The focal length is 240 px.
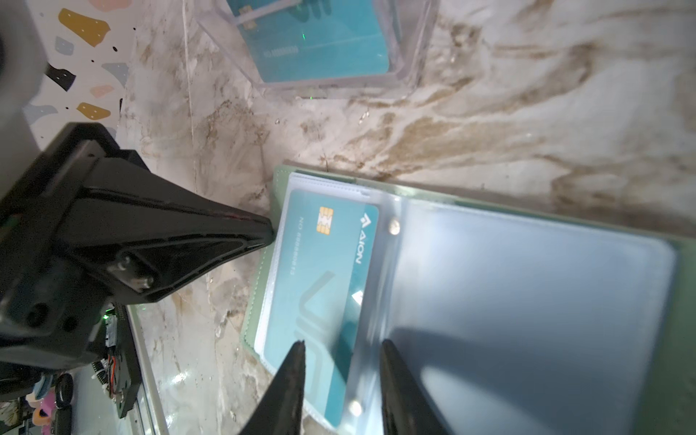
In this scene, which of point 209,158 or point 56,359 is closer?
point 56,359

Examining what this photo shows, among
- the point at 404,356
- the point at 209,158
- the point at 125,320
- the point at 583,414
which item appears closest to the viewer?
the point at 583,414

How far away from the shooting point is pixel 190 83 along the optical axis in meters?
0.234

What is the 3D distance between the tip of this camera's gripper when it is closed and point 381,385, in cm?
1.8

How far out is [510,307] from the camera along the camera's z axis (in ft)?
0.234

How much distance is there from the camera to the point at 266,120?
0.157 metres

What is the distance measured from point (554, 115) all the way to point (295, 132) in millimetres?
113

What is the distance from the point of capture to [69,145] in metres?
0.120

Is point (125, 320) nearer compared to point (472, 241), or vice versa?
point (472, 241)

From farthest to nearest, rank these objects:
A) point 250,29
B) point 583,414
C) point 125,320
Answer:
1. point 125,320
2. point 250,29
3. point 583,414

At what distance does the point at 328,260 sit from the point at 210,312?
0.443ft

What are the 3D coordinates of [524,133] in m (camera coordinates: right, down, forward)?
(0.056, -0.024, 0.076)

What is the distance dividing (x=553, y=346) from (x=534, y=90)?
0.070m

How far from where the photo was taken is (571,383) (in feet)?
0.205

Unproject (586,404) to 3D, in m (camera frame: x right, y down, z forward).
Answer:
(0.061, 0.044, 0.061)

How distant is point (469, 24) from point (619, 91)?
4.9cm

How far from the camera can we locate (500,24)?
8.1 cm

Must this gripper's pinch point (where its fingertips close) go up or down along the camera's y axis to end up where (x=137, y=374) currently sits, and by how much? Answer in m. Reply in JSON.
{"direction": "down", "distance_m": 0.120}

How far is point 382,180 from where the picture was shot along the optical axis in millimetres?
105

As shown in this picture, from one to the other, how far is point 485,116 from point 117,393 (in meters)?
0.434

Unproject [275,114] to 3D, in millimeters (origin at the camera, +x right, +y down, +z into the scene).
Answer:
(-42, -58, 151)

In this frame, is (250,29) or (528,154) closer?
(528,154)

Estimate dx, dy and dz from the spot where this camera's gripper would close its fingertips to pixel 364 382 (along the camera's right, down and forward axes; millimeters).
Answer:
(10, 11, 1)

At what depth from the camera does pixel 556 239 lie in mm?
66

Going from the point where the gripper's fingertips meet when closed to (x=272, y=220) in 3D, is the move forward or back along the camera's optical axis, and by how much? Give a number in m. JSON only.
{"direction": "forward", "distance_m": 0.053}

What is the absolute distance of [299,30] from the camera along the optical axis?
10.4cm

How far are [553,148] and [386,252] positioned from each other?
0.060 m
